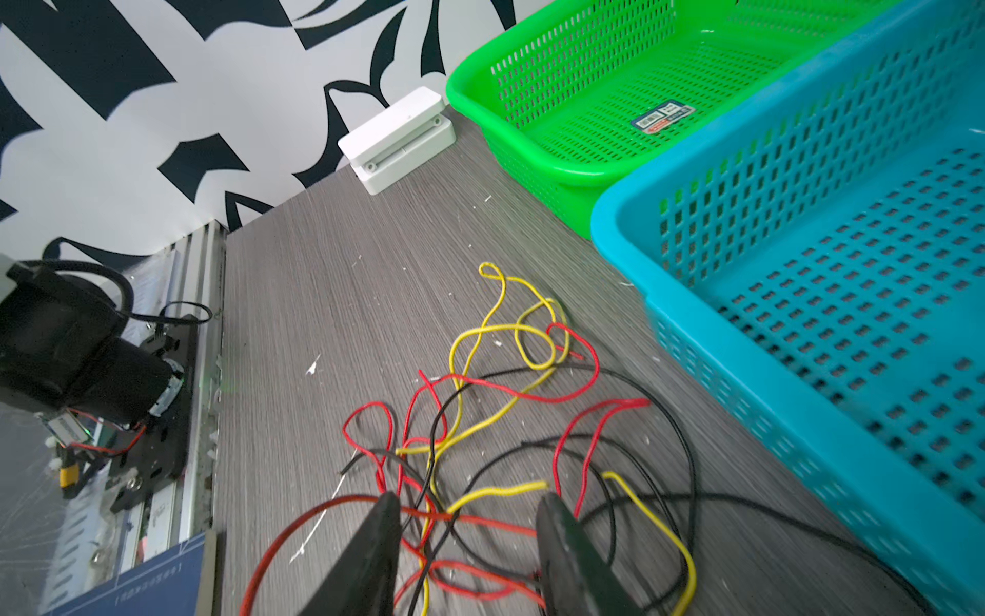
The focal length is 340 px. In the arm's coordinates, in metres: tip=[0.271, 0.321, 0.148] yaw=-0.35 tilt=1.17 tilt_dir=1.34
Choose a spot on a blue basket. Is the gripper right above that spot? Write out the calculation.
Blue basket: pixel (795, 238)
Spot straight below the gripper: (540, 561)
Error right in the picture ≈ 0.201 m
Error up in the picture ≈ 0.171 m
Picture right, in the arm's axes = (cos(yaw), sin(yaw)) = (cos(-0.35), sin(-0.35)) = (0.939, -0.343)
Picture up, in the arm's axes = (-sin(yaw), cos(yaw)) = (0.343, 0.939)
Move = error right × picture right + error up × picture up = 0.201 × (0.939, -0.343) + 0.171 × (0.343, 0.939) = (0.247, 0.092) m
Target = tip + move = (0.271, 0.321) + (0.247, 0.092) = (0.518, 0.413) m
Length of the move = √(0.247² + 0.092²) = 0.264 m
Lined up (within 0.02 m)? 0.264 ≥ 0.02, so no
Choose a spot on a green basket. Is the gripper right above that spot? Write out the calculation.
Green basket: pixel (562, 91)
Spot straight below the gripper: (540, 561)
Error right in the picture ≈ 0.080 m
Error up in the picture ≈ 0.422 m
Picture right, in the arm's axes = (cos(yaw), sin(yaw)) = (cos(-0.35), sin(-0.35)) = (0.939, -0.343)
Picture up, in the arm's axes = (-sin(yaw), cos(yaw)) = (0.343, 0.939)
Move = error right × picture right + error up × picture up = 0.080 × (0.939, -0.343) + 0.422 × (0.343, 0.939) = (0.220, 0.369) m
Target = tip + move = (0.271, 0.321) + (0.220, 0.369) = (0.491, 0.690) m
Length of the move = √(0.220² + 0.369²) = 0.430 m
Lined up (within 0.02 m)? 0.430 ≥ 0.02, so no
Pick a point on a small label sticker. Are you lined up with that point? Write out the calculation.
Small label sticker: pixel (668, 112)
Spot straight below the gripper: (540, 561)
Error right in the picture ≈ 0.178 m
Error up in the picture ≈ 0.358 m
Picture right, in the arm's axes = (cos(yaw), sin(yaw)) = (cos(-0.35), sin(-0.35)) = (0.939, -0.343)
Picture up, in the arm's axes = (-sin(yaw), cos(yaw)) = (0.343, 0.939)
Move = error right × picture right + error up × picture up = 0.178 × (0.939, -0.343) + 0.358 × (0.343, 0.939) = (0.290, 0.275) m
Target = tip + move = (0.271, 0.321) + (0.290, 0.275) = (0.561, 0.596) m
Length of the move = √(0.290² + 0.275²) = 0.400 m
Lined up (within 0.02 m)? 0.400 ≥ 0.02, so no
